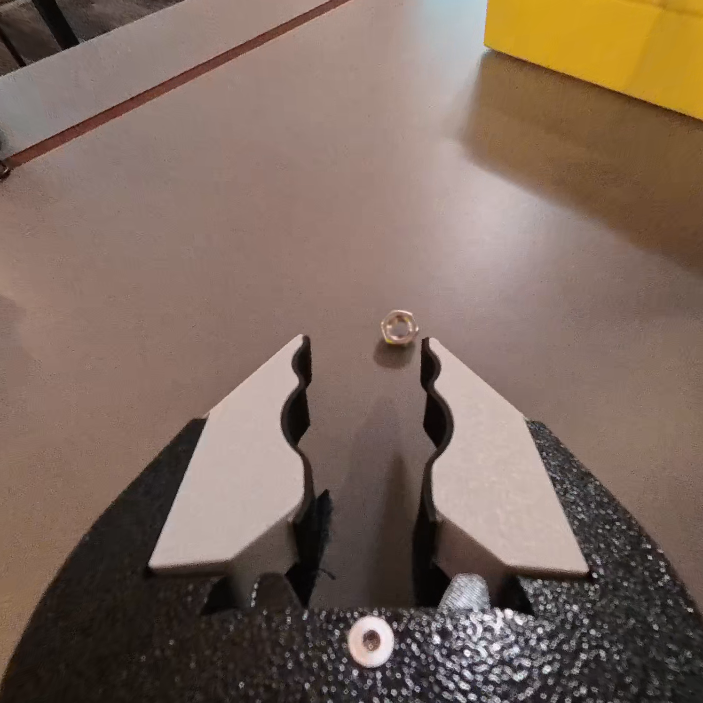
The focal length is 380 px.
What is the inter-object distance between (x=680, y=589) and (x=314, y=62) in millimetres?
442

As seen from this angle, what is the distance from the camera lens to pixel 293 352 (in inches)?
4.78

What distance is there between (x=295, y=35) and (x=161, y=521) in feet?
1.584

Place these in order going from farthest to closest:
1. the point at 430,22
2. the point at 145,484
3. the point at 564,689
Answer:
1. the point at 430,22
2. the point at 145,484
3. the point at 564,689

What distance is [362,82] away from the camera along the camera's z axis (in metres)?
0.342

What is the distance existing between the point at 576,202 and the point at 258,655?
273 millimetres

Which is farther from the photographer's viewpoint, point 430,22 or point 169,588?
point 430,22

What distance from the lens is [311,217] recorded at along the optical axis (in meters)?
0.251

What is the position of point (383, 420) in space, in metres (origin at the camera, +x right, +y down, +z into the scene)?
(0.015, 0.032, 0.168)

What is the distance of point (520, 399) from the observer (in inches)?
6.58

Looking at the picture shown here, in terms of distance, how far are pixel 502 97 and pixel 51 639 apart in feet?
1.260

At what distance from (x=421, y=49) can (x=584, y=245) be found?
27.1cm

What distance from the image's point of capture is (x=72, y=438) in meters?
0.181

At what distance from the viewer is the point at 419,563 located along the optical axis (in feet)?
0.442

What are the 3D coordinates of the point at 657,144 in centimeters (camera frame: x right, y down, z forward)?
(20.6, -13.7, 25.7)

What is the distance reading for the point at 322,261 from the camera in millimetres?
228

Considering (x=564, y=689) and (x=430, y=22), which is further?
(x=430, y=22)

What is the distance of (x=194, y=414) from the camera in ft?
0.592

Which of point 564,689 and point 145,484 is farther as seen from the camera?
point 145,484

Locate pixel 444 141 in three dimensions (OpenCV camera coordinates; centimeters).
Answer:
(6.8, -14.9, 28.3)

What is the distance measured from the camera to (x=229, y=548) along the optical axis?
6.3 cm

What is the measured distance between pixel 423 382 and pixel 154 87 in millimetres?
404

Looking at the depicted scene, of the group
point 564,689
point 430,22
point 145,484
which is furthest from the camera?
point 430,22
